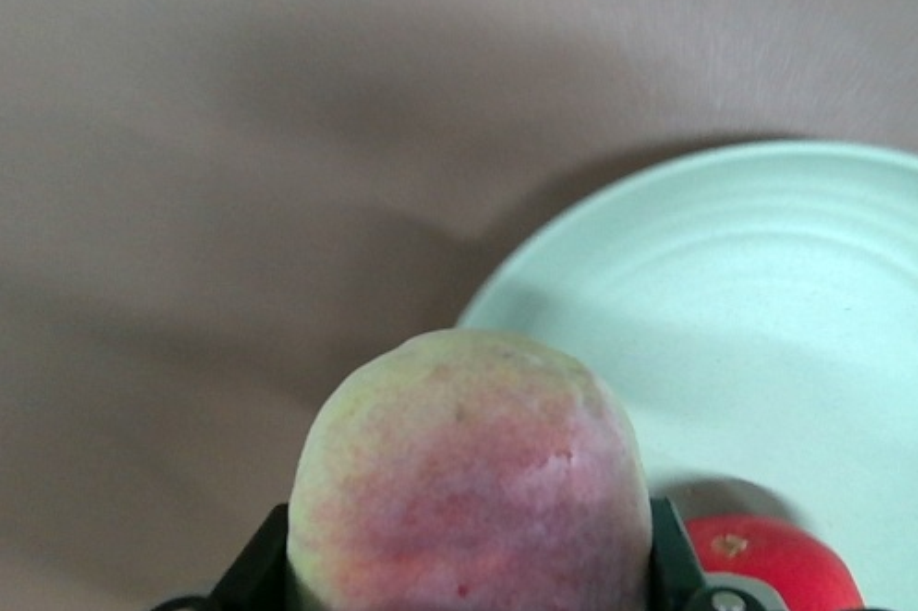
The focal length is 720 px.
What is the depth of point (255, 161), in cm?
23.3
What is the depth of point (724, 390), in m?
0.234
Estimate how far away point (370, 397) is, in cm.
12.9
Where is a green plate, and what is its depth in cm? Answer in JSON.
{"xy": [852, 340], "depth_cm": 22.6}
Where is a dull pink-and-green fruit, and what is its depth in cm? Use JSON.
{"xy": [470, 532], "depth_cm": 11.3}
